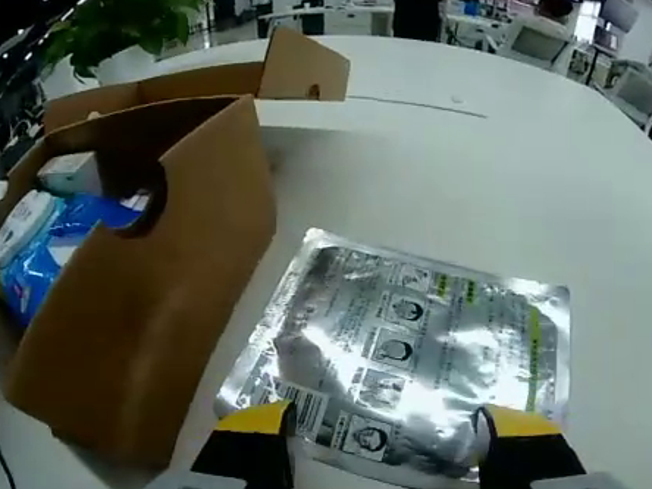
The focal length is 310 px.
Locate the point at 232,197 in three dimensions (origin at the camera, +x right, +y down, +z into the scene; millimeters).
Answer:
(-44, -22, 140)

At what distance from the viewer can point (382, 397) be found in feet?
0.37

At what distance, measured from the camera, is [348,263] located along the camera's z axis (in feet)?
0.54

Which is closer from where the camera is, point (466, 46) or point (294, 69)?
point (294, 69)

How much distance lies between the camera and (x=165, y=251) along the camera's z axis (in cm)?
10.4

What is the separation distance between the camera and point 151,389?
0.324ft

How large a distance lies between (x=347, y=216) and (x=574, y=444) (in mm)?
176

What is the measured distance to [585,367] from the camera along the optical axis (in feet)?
0.34

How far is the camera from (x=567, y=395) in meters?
0.10

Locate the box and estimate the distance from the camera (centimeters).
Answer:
[163,294], 10.5 centimeters

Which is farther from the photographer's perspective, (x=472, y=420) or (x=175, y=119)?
(x=175, y=119)

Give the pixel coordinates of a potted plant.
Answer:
(128, 6)

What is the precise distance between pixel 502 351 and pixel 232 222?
0.458 ft

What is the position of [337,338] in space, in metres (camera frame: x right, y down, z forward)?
(0.004, 0.042, 0.133)

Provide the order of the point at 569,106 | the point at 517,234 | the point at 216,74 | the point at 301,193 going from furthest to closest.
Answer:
the point at 569,106 → the point at 216,74 → the point at 301,193 → the point at 517,234

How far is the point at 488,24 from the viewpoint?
194.5cm

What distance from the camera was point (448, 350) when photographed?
0.12 m

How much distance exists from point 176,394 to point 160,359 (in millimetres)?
20

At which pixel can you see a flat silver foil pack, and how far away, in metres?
(414, 350), 0.125 metres

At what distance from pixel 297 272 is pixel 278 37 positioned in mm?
126
